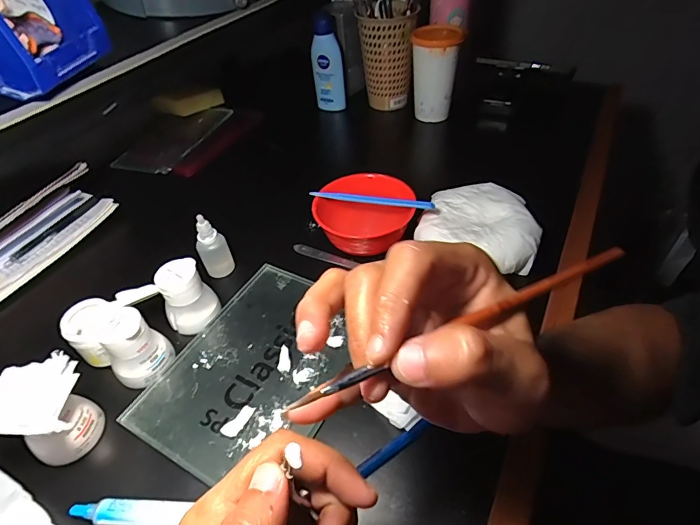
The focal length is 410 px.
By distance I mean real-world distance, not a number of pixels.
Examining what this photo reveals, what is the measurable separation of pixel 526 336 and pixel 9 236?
0.573m

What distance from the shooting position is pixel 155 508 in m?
0.288

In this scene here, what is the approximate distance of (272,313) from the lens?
41.2 cm

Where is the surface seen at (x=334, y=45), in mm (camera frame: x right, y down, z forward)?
(-25, -340, 650)

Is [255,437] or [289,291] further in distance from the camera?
[289,291]

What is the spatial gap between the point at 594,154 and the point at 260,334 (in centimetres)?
74.7

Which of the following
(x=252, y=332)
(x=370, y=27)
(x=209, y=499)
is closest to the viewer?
(x=209, y=499)

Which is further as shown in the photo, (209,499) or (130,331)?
(130,331)

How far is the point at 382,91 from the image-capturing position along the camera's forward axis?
69.1cm

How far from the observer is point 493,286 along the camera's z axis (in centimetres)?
19.1

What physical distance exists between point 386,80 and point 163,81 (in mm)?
373

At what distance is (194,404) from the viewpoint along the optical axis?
1.150 feet

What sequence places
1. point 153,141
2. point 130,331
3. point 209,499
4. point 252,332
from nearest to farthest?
1. point 209,499
2. point 130,331
3. point 252,332
4. point 153,141

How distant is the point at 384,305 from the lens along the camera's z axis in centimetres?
16.6

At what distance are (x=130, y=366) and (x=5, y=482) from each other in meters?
0.114

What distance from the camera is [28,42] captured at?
389mm

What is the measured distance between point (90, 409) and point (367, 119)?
594 mm

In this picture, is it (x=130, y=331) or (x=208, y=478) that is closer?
(x=208, y=478)

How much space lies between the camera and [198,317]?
410 mm

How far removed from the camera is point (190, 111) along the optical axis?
73.2 centimetres

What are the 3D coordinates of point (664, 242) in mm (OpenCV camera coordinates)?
(705, -44, 929)

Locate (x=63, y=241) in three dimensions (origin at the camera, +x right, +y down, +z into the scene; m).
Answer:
(-0.350, -0.026, 0.506)

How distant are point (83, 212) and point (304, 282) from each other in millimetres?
323
